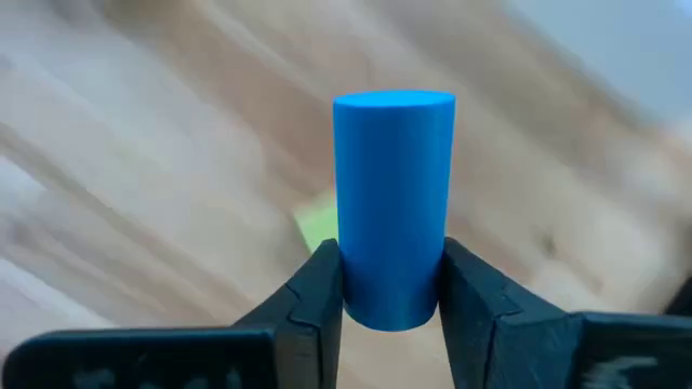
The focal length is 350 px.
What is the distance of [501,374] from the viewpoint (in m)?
0.06

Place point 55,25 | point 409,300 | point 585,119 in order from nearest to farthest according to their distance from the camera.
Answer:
1. point 409,300
2. point 55,25
3. point 585,119

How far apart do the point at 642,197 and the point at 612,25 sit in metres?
0.11

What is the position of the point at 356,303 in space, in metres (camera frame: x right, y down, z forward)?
(0.001, 0.029, 0.093)

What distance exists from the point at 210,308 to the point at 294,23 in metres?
0.17

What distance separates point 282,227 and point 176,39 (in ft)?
0.38

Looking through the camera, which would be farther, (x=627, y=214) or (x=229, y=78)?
(x=627, y=214)

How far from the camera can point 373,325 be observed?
9.3 cm

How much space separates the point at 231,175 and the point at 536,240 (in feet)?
0.60

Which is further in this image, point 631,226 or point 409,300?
point 631,226

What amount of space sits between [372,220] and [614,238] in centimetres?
20.8

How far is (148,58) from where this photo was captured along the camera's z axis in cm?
18.6

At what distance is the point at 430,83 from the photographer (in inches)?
8.12

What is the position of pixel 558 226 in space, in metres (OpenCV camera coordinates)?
(0.126, 0.019, 0.213)

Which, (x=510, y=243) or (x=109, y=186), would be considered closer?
(x=109, y=186)

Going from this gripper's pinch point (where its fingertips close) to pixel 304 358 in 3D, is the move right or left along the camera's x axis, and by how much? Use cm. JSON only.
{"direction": "left", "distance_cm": 1.8}

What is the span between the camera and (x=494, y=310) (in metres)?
0.06

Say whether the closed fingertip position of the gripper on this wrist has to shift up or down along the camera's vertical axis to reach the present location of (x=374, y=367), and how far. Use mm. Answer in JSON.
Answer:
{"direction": "down", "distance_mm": 84}

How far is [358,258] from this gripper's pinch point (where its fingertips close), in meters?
0.02

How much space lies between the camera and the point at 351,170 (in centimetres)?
8.3

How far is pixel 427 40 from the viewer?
0.20m

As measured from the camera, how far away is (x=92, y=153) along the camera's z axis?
0.19 m

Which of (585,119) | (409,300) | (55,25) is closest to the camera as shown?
(409,300)

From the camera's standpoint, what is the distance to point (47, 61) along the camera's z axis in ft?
0.59

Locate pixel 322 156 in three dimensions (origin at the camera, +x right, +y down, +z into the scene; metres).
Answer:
(-0.017, -0.022, 0.199)

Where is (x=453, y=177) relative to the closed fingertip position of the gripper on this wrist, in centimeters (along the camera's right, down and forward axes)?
(4.9, -2.9, 9.7)

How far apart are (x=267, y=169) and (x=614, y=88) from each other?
0.22 meters
